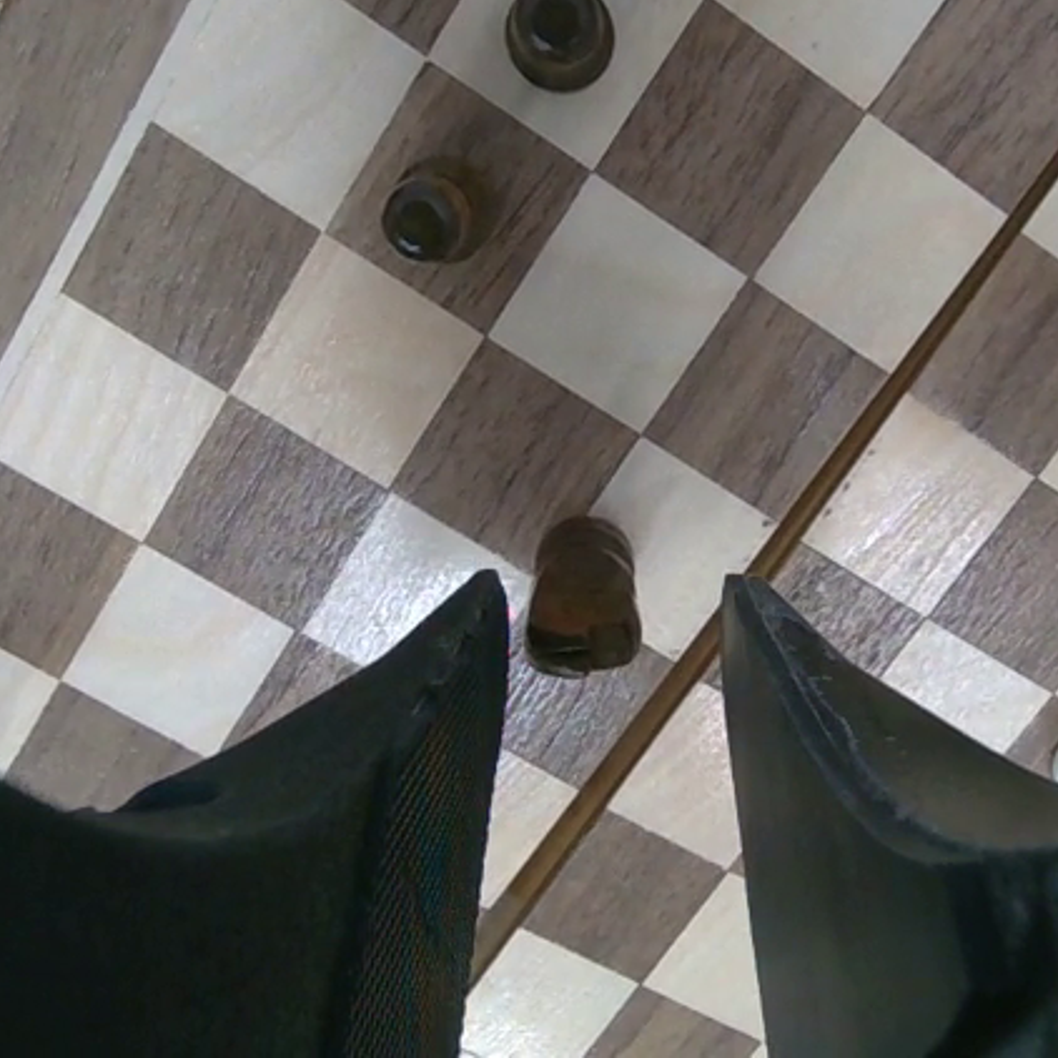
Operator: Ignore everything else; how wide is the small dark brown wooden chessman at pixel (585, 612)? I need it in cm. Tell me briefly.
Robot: About 1.5 cm, judging by the image.
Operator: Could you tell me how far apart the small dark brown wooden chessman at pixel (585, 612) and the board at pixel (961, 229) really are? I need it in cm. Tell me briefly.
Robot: My estimate is 8.4 cm.
